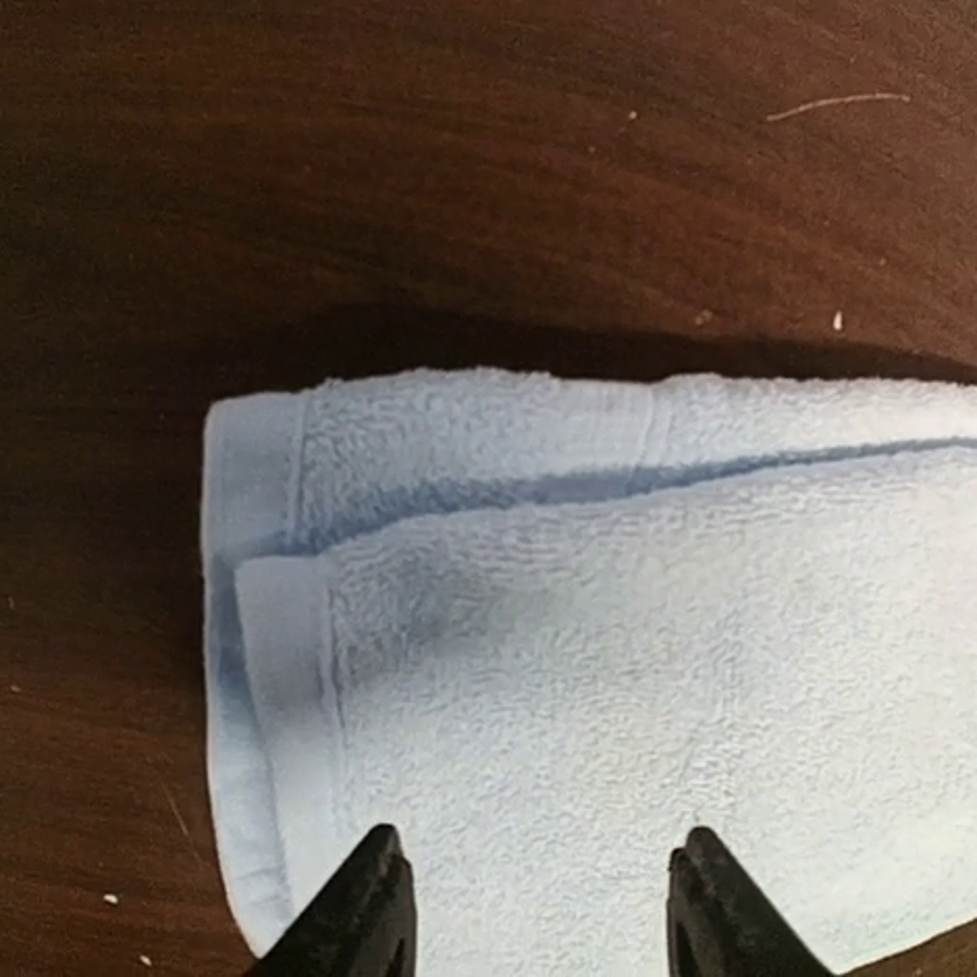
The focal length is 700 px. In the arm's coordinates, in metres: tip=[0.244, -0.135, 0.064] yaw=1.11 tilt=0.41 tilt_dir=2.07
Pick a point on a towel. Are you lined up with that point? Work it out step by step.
Towel: at (537, 622)
Spot straight below the gripper: (485, 736)
Error right in the image ~ 0.010 m
Error up in the image ~ 0.025 m
Image right, in the arm's axes = (cos(yaw), sin(yaw)) = (cos(1.11), sin(1.11)) = (0.445, 0.896)
Image up, in the arm's axes = (-sin(yaw), cos(yaw)) = (-0.896, 0.445)
Move = error right * image right + error up * image up = 0.010 * (0.445, 0.896) + 0.025 * (-0.896, 0.445) = (-0.018, 0.020) m
New position = tip + move = (0.244, -0.135) + (-0.018, 0.020) = (0.226, -0.115) m
Length of the move = sqrt((-0.018)**2 + 0.020**2) = 0.027 m
Lined up (within 0.02 m)? 0.027 >= 0.02, so no
